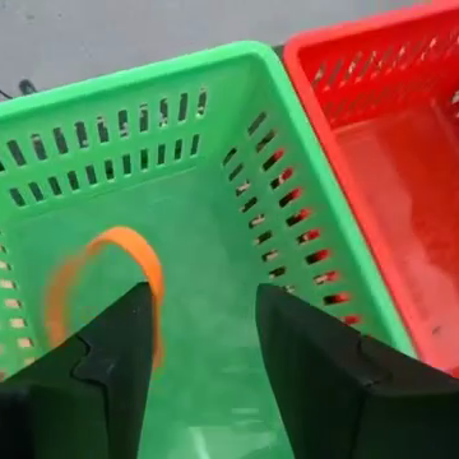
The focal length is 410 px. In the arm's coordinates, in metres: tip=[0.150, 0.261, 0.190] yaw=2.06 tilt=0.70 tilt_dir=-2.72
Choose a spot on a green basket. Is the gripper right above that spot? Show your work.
Green basket: pixel (79, 116)
Going straight down, the gripper lands at: (189, 330)
Offset right in the image ≈ -0.038 m
Offset up in the image ≈ 0.055 m
Image right, in the arm's axes = (cos(yaw), sin(yaw)) = (cos(2.06), sin(2.06)) = (-0.470, 0.883)
Image up, in the arm's axes = (-sin(yaw), cos(yaw)) = (-0.883, -0.470)
Move = offset right · image right + offset up · image up = -0.038 · (-0.470, 0.883) + 0.055 · (-0.883, -0.470) = (-0.031, -0.059) m
Target = tip + move = (0.150, 0.261) + (-0.031, -0.059) = (0.119, 0.202) m
Length of the move = √((-0.031)² + (-0.059)²) = 0.067 m
Lined up (within 0.02 m)? 0.067 ≥ 0.02, so no
